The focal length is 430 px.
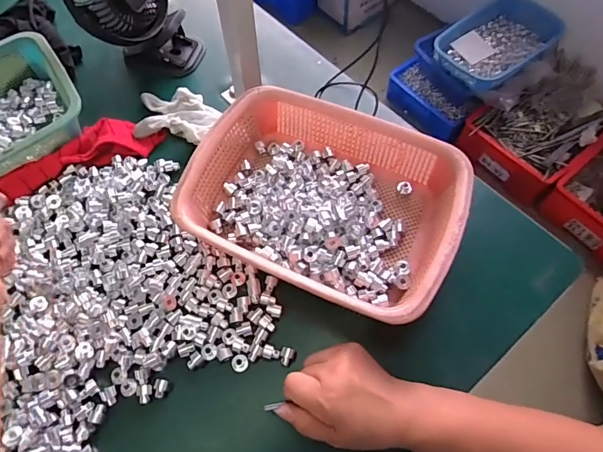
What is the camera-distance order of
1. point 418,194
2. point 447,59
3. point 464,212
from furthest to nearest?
point 447,59 → point 418,194 → point 464,212

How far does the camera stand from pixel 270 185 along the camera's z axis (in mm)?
526

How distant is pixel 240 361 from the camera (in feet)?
1.486

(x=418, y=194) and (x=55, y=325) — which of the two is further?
(x=418, y=194)

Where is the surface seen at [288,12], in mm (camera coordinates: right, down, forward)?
(-54, -855, 1668)

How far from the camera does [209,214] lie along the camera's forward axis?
0.520 meters

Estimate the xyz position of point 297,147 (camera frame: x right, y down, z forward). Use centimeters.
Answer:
(-0.6, -10.4, 56.0)

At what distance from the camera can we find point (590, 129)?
123.8 cm

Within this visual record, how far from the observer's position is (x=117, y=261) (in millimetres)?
502

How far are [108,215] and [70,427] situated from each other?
23.3 cm

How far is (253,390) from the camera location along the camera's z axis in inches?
18.56

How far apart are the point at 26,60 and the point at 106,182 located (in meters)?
0.243

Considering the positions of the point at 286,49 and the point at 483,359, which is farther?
the point at 286,49

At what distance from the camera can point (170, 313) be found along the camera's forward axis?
0.473m

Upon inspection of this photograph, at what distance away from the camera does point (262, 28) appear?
685 millimetres

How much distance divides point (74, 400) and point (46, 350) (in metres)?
0.060

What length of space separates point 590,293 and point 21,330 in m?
1.266

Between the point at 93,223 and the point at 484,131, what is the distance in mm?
1141

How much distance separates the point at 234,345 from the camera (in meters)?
0.460

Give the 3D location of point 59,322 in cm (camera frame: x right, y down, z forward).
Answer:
(-25.9, 10.3, 45.5)

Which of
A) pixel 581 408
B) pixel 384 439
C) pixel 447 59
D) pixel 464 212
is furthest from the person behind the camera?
pixel 447 59

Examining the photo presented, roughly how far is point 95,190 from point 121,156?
2.33 inches

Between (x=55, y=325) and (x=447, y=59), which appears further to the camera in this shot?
(x=447, y=59)
